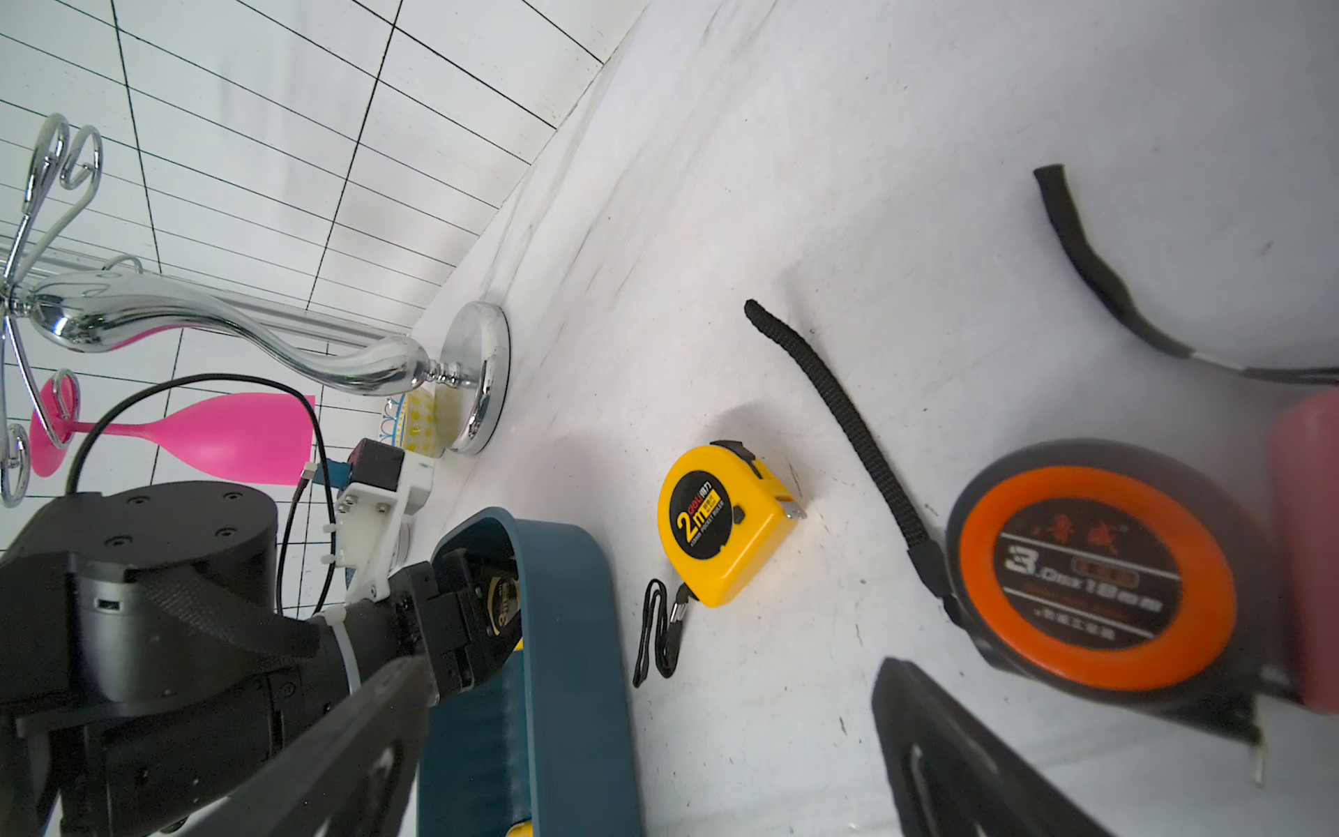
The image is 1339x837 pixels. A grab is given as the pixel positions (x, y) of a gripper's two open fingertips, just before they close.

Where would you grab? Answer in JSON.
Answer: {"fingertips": [[735, 429], [776, 596]]}

